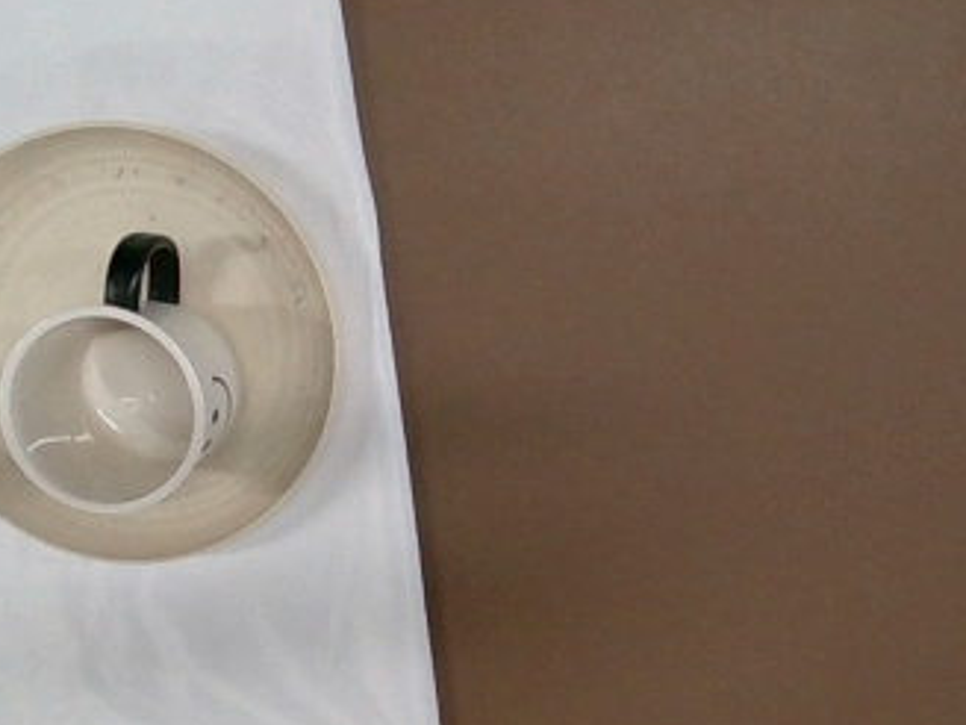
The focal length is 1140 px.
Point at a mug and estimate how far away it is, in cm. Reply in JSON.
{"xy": [119, 390], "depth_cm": 59.8}
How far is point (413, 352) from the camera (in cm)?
59.8
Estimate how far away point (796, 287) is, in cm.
58.6
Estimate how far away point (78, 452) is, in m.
0.568
